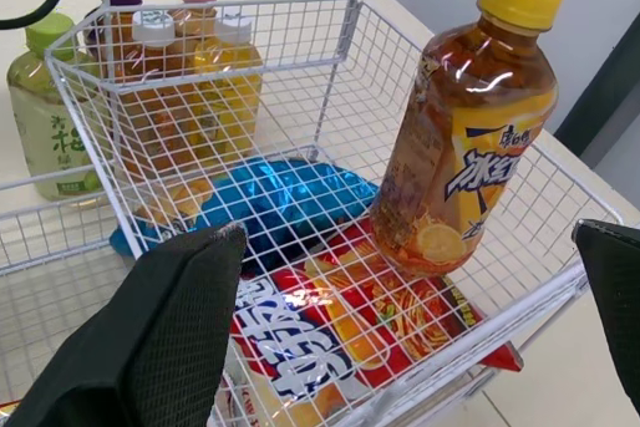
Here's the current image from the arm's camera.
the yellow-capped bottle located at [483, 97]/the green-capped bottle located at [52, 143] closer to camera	the yellow-capped bottle
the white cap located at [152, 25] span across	3.0 centimeters
